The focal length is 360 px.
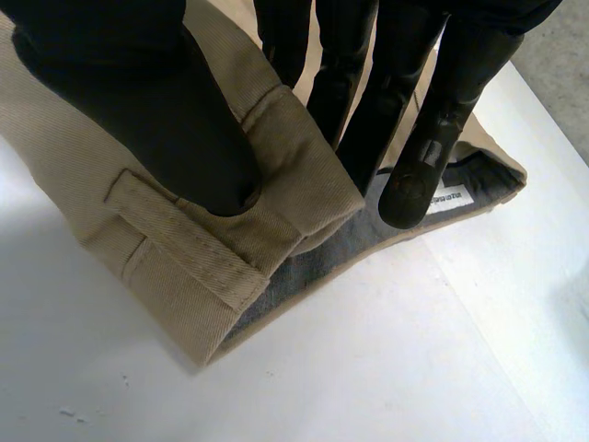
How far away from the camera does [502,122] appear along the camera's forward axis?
432mm

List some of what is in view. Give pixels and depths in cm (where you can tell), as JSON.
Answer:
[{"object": "white label", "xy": [448, 197], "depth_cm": 27.0}, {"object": "waistband", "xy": [184, 250]}]

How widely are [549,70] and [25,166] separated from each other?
734 mm

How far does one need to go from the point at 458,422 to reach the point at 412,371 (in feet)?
0.119

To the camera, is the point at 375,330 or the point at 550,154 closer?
the point at 375,330

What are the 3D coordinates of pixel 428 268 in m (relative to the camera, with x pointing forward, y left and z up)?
(0.224, -0.085, -0.031)

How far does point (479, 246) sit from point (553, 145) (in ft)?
1.208

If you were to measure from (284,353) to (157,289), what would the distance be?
5.8 cm

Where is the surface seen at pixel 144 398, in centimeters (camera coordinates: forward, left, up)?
(11.5, 4.7, -5.8)

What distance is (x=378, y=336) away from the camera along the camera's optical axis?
17.8 centimetres

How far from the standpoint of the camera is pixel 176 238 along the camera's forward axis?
0.114 metres

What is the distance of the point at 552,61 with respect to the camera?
58.6 centimetres

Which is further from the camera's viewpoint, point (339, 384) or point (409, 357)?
point (409, 357)

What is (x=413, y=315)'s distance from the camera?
0.198 m

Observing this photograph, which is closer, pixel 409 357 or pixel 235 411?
pixel 235 411

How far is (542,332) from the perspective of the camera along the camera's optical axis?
0.263 meters

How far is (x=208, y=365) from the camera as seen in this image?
12.8 cm

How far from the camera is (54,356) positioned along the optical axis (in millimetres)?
108
